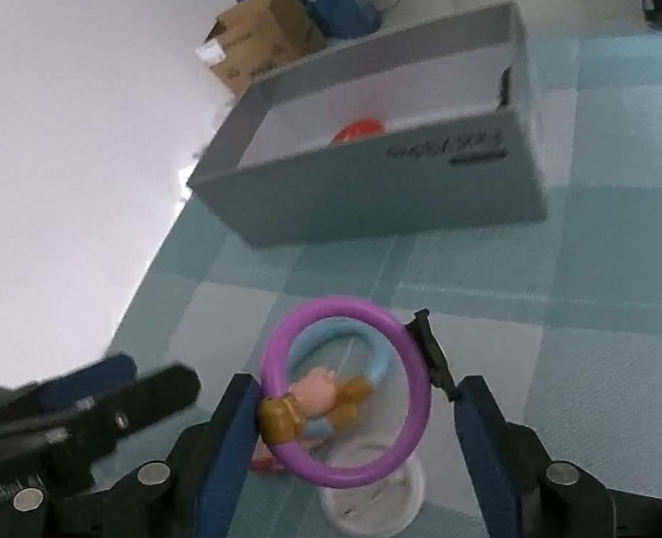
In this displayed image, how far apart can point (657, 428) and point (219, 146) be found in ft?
0.864

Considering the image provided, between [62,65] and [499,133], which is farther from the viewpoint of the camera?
[62,65]

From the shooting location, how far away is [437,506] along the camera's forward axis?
141 mm

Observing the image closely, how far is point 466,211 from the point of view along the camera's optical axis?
194 mm

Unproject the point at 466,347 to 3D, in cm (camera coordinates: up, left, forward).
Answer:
(-3.1, -5.4, 17.1)

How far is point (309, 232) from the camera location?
0.249m

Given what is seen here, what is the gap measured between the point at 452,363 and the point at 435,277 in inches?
1.71

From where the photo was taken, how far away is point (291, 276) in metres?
0.251

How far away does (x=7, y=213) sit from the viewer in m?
0.811

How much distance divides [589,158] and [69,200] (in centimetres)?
105.6

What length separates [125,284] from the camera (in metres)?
1.059

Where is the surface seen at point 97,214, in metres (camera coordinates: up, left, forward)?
(0.130, 0.570, 0.989)

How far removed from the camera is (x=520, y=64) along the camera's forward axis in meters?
0.164

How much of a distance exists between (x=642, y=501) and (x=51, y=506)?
11.4 cm

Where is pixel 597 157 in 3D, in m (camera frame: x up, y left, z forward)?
(0.053, -0.126, 0.182)

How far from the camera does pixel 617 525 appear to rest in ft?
0.193

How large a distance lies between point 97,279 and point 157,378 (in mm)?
980

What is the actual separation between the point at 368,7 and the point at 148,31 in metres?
0.700

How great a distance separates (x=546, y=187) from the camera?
191mm

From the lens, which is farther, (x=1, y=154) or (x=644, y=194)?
(x=1, y=154)

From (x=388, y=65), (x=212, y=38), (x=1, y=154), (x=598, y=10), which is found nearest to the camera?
(x=388, y=65)

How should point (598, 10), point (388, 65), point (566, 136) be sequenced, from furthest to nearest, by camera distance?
point (598, 10) > point (388, 65) > point (566, 136)

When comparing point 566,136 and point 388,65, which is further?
point 388,65
